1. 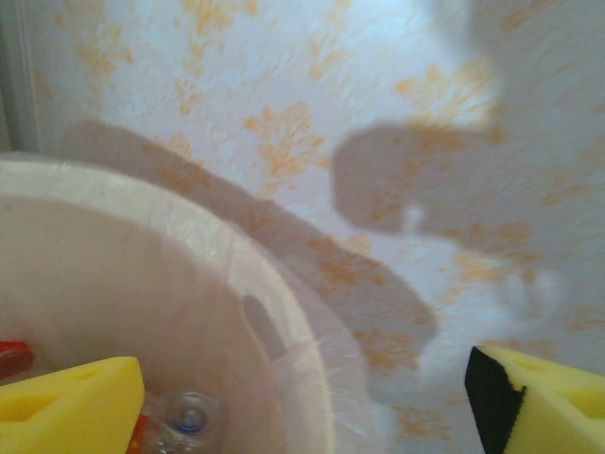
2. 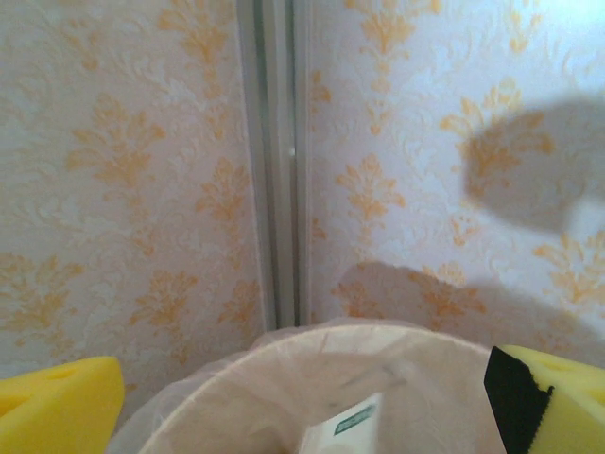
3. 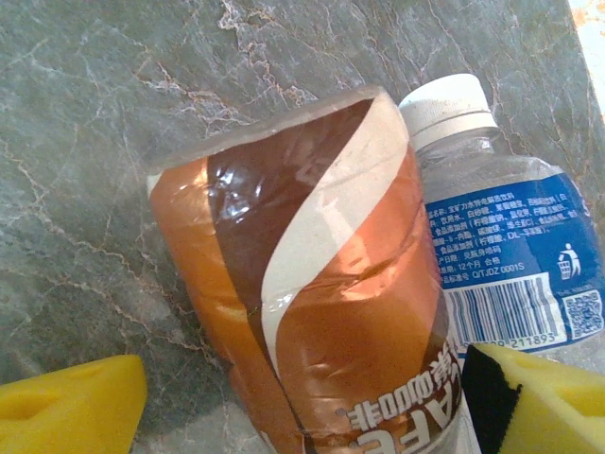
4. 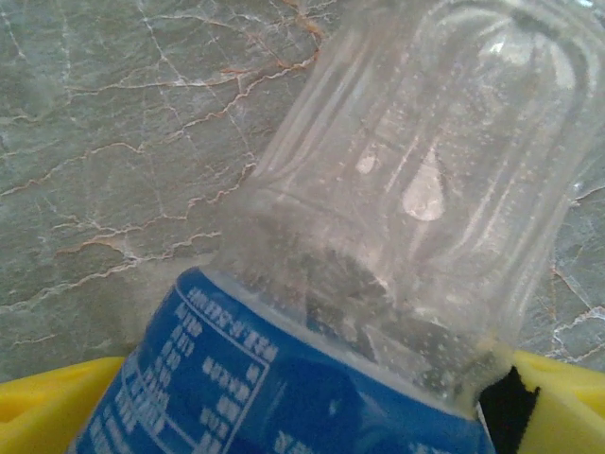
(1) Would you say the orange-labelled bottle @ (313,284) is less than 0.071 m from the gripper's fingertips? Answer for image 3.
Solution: Yes.
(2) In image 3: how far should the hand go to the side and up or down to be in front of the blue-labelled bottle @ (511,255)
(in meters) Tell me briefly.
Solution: About 0.056 m to the right and 0.022 m up.
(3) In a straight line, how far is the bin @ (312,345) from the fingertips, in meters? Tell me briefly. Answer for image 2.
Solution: 0.142 m in a straight line.
